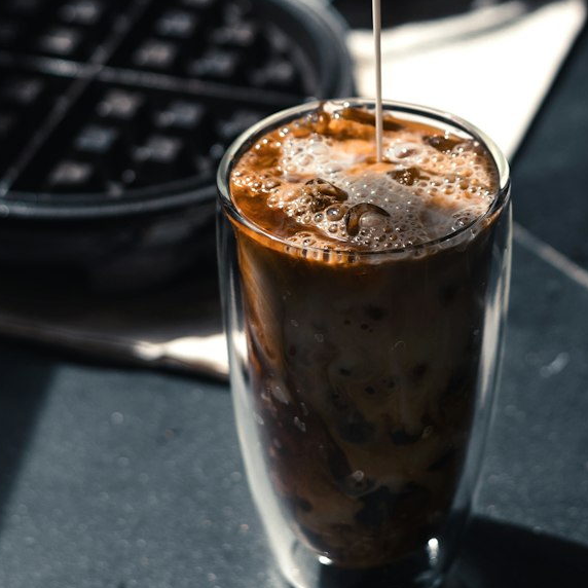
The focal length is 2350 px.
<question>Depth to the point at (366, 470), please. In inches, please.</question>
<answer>26.2 in from the camera.</answer>
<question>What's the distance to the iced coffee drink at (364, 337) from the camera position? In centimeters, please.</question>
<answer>It's about 64.6 cm away.</answer>
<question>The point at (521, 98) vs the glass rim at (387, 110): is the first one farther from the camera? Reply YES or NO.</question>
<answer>YES</answer>
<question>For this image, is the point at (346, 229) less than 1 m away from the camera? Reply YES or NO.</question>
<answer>YES</answer>
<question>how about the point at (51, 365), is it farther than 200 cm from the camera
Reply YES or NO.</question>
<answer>NO</answer>
